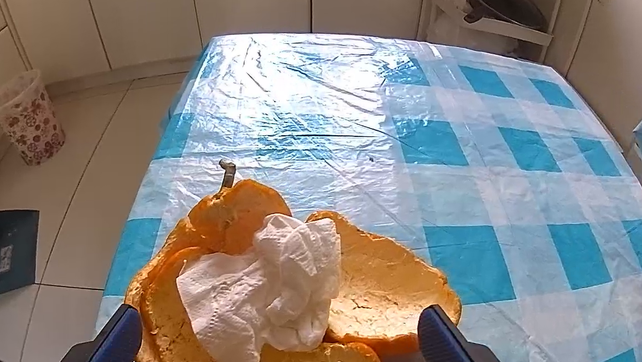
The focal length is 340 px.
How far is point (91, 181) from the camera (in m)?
0.859
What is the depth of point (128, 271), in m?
0.189
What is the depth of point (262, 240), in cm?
14.2
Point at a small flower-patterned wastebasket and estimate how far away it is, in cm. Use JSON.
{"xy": [22, 110], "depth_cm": 77.2}
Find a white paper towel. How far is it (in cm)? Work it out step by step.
Location: (272, 295)
Opposite edges: (191, 321), (339, 263)
Size in the image = √((339 - 191)² + (321 - 263)²) = 159 px
Actual size ≈ 6.7 cm
Depth = focal length × actual size / size in the image = 340 × 6.7 / 159 = 14.3 cm
